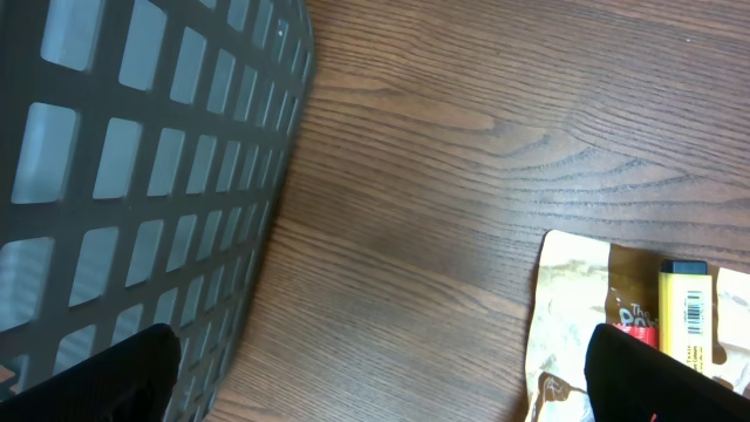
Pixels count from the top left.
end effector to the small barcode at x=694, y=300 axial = 105 millimetres.
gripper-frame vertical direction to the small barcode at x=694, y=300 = Down.
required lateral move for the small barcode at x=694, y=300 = Right.
